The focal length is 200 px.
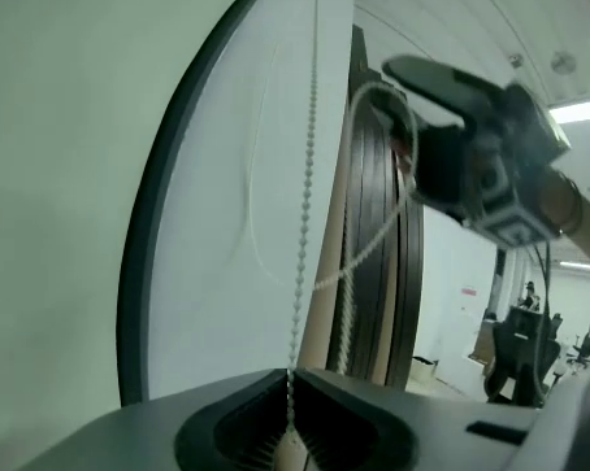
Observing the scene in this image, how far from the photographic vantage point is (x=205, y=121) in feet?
0.90

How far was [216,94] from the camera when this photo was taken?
0.926 feet

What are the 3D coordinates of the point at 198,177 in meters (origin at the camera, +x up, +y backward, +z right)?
(0.090, -0.270, -0.140)

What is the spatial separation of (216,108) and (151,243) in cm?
23.1

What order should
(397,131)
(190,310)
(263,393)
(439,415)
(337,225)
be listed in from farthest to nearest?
(337,225)
(190,310)
(397,131)
(263,393)
(439,415)

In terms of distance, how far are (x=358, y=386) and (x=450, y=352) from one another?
3354mm

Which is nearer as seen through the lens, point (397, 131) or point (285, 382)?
point (285, 382)

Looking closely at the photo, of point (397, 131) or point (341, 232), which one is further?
point (341, 232)

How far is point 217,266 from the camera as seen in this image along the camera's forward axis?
276 millimetres

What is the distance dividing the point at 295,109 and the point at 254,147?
11.6 centimetres

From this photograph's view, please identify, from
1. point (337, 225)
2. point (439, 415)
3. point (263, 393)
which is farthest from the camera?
point (337, 225)

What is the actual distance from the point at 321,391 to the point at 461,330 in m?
3.35

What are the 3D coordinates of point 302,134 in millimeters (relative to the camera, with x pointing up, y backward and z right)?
(183, -342, 14)

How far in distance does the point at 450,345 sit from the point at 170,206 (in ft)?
11.24

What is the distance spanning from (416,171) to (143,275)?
1.102ft

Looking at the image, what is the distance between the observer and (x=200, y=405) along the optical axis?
4.9cm

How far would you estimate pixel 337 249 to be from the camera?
1.336ft

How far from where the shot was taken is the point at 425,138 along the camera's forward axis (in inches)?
6.38

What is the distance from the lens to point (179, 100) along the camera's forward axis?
23.3 cm

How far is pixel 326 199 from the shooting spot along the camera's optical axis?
0.34 metres

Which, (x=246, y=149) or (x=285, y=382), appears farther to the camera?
(x=246, y=149)

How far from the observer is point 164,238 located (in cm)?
24.5

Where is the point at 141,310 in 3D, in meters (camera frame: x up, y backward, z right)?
(-0.097, -0.212, -0.213)
